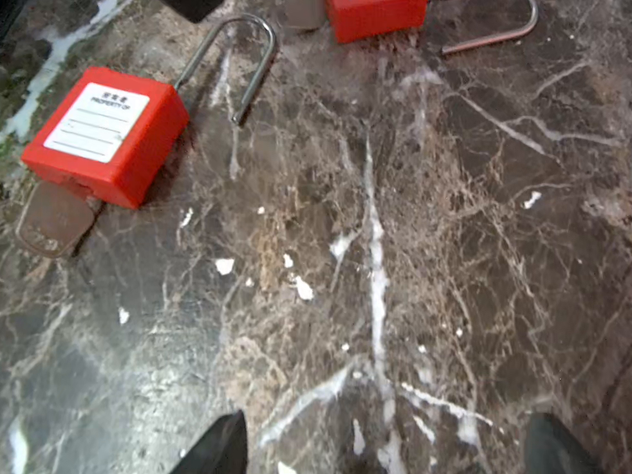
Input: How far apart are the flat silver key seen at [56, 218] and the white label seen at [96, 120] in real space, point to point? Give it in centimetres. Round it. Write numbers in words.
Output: Four centimetres.
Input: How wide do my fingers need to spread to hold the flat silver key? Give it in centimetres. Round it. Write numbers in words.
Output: Three centimetres.
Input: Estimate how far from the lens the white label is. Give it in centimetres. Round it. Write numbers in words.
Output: Seventeen centimetres.
